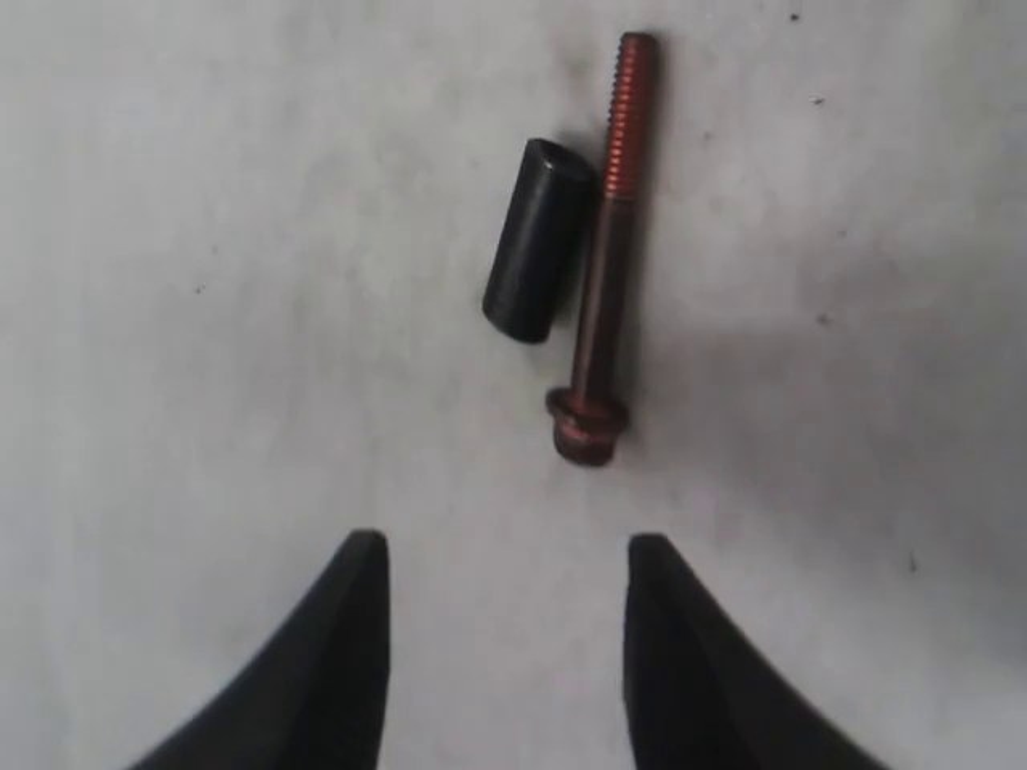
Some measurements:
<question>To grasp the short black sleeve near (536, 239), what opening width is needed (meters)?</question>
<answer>Around 0.018 m, I'd say.</answer>
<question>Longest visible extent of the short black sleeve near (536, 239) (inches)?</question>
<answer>1.8 in, roughly.</answer>
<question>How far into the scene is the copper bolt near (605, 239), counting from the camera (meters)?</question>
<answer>It's roughly 0.178 m from the lens.</answer>
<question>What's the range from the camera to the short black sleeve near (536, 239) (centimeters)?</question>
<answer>17.9 cm or so.</answer>
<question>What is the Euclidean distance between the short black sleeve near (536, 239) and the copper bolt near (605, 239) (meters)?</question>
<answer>Straight line: 0.016 m.</answer>
